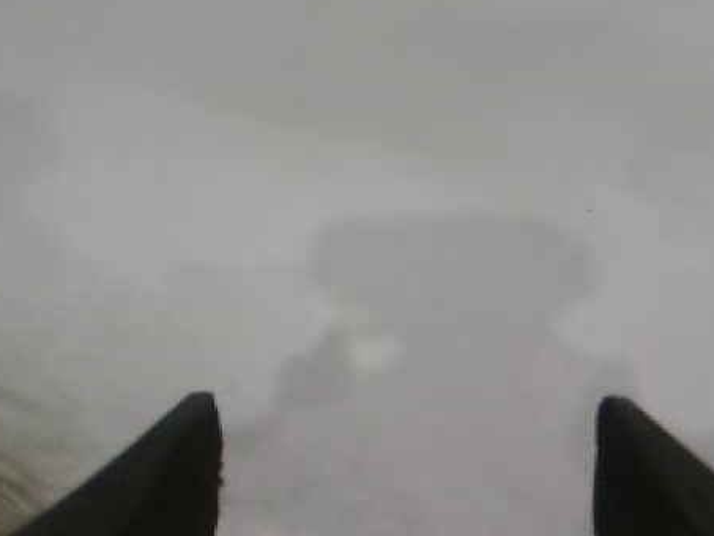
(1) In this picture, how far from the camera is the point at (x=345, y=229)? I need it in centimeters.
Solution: 28.4 centimeters
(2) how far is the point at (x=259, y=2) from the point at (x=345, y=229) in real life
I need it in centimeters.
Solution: 9.1 centimeters
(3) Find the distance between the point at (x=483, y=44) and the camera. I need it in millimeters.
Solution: 287 millimeters
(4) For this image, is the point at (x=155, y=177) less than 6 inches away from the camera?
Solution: nope
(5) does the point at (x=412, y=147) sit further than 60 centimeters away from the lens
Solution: nope
